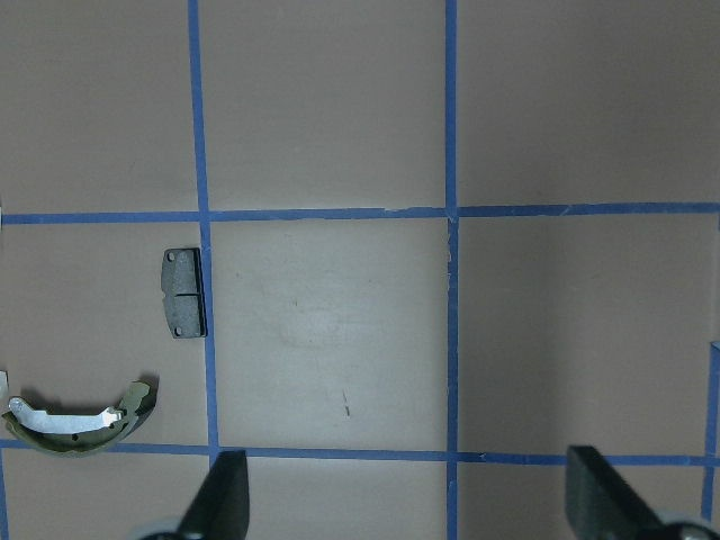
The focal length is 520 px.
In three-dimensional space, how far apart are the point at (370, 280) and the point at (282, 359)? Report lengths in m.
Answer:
0.118m.
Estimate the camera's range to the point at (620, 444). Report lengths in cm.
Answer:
49.6cm.
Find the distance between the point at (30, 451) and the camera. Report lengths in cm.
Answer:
55.0cm.
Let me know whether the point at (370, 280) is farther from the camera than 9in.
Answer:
Yes.
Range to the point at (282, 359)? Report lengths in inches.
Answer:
20.3in.
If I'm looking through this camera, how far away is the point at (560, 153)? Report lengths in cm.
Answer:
47.4cm.
